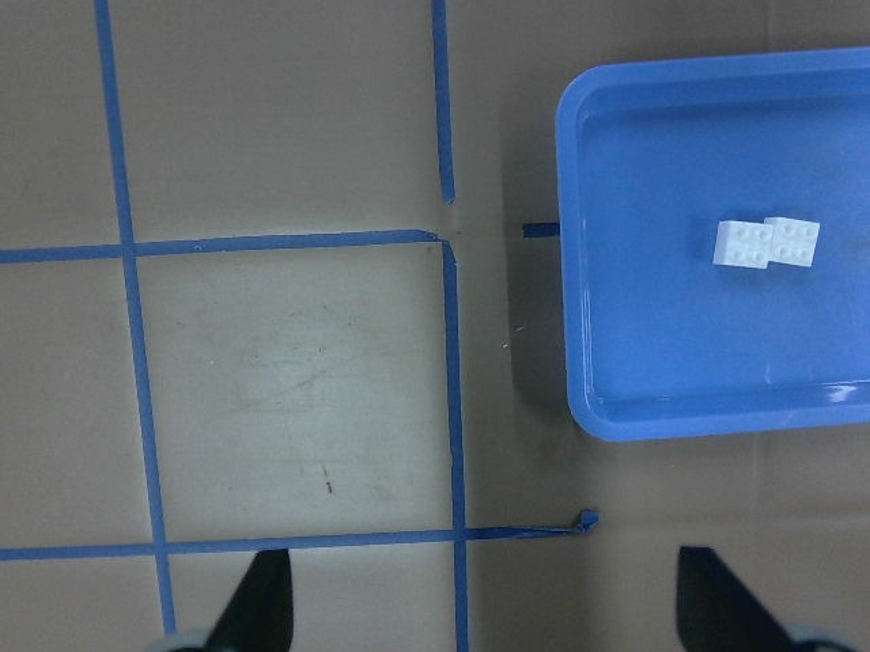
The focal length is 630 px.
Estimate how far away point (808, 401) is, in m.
0.474
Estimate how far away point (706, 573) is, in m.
0.130
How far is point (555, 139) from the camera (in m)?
0.438
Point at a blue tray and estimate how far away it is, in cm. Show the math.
Position in the image: (687, 345)
Edge pixels: (711, 58), (728, 433)
Size in the image = √((728 − 711)² + (433 − 58)²) = 375 px
Actual size ≈ 26.6 cm
Distance = focal length × actual size ÷ size in the image = 630 × 26.6 ÷ 375 = 44.7 cm
